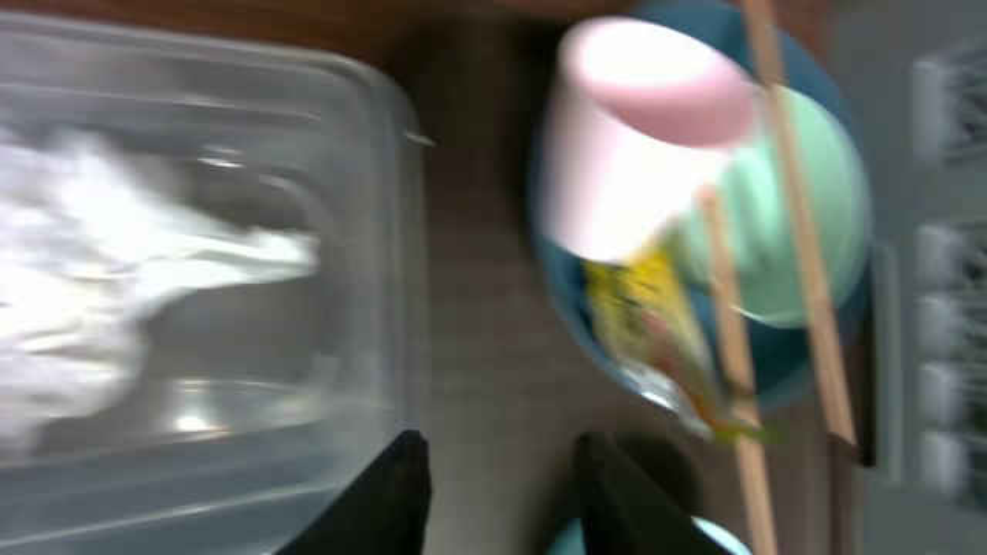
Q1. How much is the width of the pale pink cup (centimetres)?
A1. about 6.9 centimetres

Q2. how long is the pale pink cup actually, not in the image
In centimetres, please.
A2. about 9.7 centimetres

